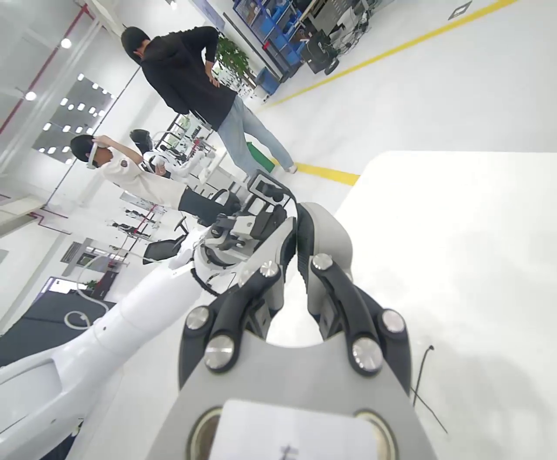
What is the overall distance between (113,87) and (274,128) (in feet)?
16.430

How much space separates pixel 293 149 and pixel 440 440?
2607 mm

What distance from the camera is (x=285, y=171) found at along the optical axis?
2.368m

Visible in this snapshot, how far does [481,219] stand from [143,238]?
19.211ft

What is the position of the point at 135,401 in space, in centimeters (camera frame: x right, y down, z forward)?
(-173.9, 202.7, 209.7)

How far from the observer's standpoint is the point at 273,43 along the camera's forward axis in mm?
4220

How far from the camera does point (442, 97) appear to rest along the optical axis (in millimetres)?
1332

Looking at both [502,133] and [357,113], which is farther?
[357,113]

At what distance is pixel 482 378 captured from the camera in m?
0.217

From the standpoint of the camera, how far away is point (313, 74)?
3.561m

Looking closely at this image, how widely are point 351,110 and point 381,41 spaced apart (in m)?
1.109

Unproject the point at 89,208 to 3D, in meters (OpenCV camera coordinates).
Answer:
(-4.980, -0.159, 4.694)

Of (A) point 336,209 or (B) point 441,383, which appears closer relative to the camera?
(B) point 441,383

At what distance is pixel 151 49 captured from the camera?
129.0 cm

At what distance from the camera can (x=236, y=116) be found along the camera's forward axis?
1.662 meters

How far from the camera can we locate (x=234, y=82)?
5267 millimetres

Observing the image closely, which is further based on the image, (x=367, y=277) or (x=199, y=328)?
(x=367, y=277)

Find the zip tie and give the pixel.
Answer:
(420,373)
